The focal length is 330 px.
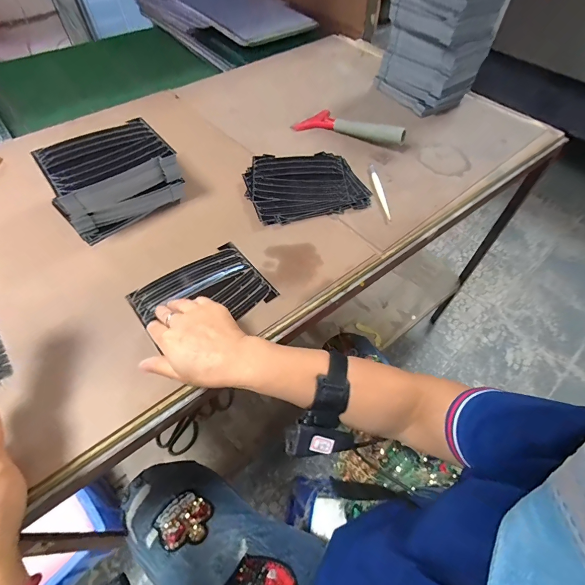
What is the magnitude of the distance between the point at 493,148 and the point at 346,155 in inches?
11.02

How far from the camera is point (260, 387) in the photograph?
323 mm

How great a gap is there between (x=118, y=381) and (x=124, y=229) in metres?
0.234

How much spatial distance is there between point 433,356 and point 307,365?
0.975 m

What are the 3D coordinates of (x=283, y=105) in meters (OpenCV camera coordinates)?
(-0.019, -0.398, 0.702)

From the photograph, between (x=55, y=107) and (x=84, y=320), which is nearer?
(x=84, y=320)

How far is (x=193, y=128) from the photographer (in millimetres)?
653

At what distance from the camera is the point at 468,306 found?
1.278 m

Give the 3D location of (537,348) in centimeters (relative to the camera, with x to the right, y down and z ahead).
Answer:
(86.2, 19.6, 115.8)

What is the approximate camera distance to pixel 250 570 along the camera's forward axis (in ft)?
1.432

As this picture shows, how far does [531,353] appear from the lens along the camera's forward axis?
1149 mm

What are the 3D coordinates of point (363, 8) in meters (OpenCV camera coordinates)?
(0.206, -0.821, 0.951)

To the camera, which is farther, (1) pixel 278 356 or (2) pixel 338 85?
(2) pixel 338 85

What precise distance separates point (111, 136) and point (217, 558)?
61.2 cm

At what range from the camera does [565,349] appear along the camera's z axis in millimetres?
1153

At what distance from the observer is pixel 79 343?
384 mm

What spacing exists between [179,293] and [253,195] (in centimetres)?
20.3

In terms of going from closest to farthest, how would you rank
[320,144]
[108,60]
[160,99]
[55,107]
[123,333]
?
[123,333], [320,144], [160,99], [55,107], [108,60]

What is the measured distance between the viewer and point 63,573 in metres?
0.664

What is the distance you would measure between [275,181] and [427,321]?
3.049 ft

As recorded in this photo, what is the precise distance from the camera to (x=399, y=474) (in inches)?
19.21

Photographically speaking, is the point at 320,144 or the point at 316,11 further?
the point at 316,11

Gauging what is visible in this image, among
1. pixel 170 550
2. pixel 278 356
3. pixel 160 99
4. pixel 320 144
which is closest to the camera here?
pixel 278 356
